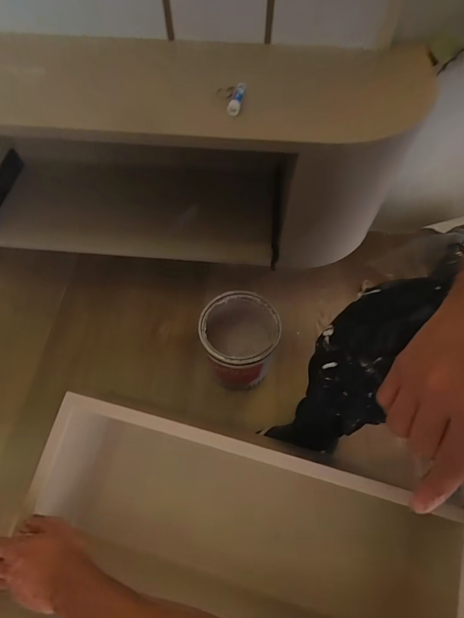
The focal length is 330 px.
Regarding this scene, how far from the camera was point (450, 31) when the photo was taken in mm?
676

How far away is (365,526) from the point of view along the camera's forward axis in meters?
0.609

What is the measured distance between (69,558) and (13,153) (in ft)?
2.749

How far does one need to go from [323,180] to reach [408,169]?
0.454 metres

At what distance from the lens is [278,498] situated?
0.645 meters

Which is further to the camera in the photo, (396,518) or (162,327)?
(162,327)

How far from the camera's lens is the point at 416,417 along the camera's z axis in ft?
0.789

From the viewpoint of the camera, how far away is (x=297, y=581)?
581 mm

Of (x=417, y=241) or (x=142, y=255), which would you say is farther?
(x=417, y=241)

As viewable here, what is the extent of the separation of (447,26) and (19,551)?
3.761 feet

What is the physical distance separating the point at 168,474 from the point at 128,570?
0.538ft

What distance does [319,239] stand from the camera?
665 millimetres

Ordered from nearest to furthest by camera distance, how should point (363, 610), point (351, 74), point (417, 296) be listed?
point (417, 296)
point (363, 610)
point (351, 74)

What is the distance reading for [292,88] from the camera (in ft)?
2.109

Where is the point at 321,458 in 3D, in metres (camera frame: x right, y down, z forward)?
(0.177, 0.295, 0.644)

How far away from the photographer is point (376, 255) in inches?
36.23

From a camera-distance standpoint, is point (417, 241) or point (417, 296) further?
point (417, 241)

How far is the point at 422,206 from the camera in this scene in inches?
38.75

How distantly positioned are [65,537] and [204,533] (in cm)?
29.3

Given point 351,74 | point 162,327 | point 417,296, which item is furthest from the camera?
point 162,327

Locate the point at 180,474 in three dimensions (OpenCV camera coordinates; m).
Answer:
(-0.103, 0.333, 0.657)

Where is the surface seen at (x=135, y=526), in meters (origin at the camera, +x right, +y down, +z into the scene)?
(-0.183, 0.412, 0.620)

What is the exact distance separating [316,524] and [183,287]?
584 mm
